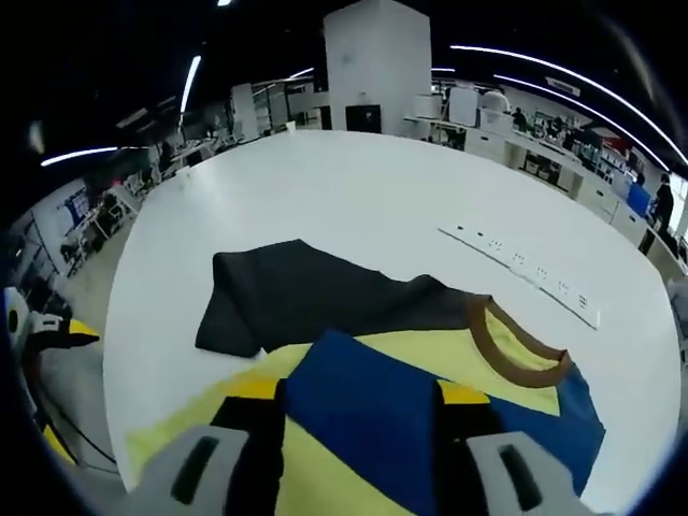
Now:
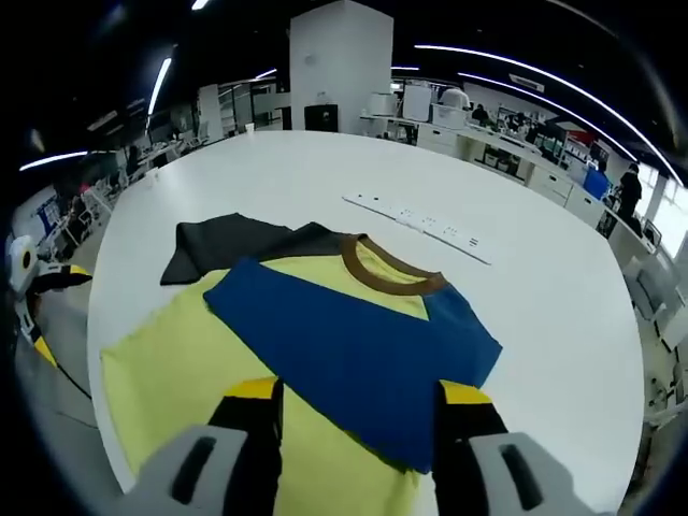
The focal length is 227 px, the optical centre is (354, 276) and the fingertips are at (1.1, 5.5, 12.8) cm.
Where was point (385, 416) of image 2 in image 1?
out of view
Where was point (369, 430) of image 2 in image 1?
out of view
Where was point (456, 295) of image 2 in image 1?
[579, 378]
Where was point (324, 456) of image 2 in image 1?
out of view
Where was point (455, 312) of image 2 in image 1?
[579, 401]
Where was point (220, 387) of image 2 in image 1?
out of view
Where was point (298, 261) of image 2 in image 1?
[414, 339]
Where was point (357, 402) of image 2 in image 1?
out of view
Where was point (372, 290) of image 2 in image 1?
[509, 384]
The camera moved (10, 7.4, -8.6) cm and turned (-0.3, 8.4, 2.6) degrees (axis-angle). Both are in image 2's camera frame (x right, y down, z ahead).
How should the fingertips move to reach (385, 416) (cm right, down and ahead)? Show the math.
Match in image 1: out of view, so can't triangulate
Depth ≈ 15.5 cm
Right of the camera ≈ 2.5 cm
Down from the camera ≈ 11.1 cm
Offset = (right, down, depth) - fingertips = (2.5, 11.1, 15.5) - (1.1, 5.5, 12.8) = (1.4, 5.6, 2.7) cm
Is that point where the fingertips would close? no
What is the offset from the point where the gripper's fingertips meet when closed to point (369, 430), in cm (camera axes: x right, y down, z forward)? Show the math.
Match in image 1: out of view, so can't triangulate
Depth ≈ 14.7 cm
Right of the camera ≈ 1.2 cm
Down from the camera ≈ 12.0 cm
Offset = (right, down, depth) - fingertips = (1.2, 12.0, 14.7) - (1.1, 5.5, 12.8) = (0.1, 6.5, 1.9) cm
Is that point where the fingertips would close? no
